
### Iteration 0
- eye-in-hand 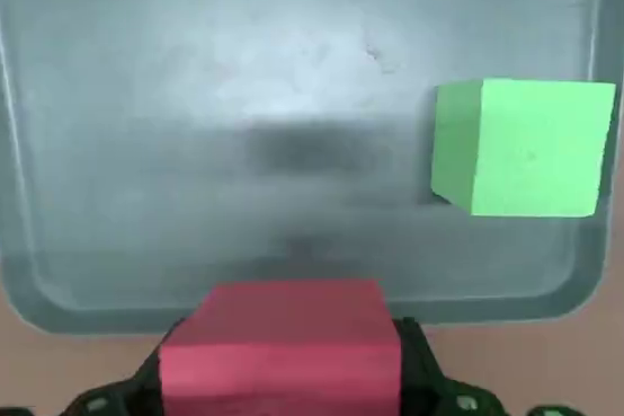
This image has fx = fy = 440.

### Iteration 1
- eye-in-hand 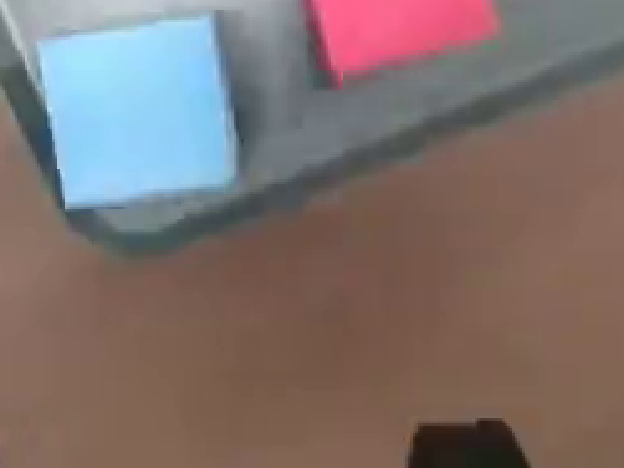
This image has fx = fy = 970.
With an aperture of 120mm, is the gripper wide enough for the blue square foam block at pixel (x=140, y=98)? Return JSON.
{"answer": true}
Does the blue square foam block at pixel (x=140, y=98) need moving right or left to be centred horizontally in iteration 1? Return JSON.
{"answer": "right"}
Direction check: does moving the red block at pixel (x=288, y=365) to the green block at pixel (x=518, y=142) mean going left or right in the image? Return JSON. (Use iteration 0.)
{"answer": "right"}
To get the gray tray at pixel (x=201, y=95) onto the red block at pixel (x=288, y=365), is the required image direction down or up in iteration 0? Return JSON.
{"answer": "down"}
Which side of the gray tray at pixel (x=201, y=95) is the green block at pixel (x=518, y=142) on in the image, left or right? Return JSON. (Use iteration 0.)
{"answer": "right"}
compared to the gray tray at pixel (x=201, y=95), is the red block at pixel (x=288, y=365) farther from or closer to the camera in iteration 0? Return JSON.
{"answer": "closer"}
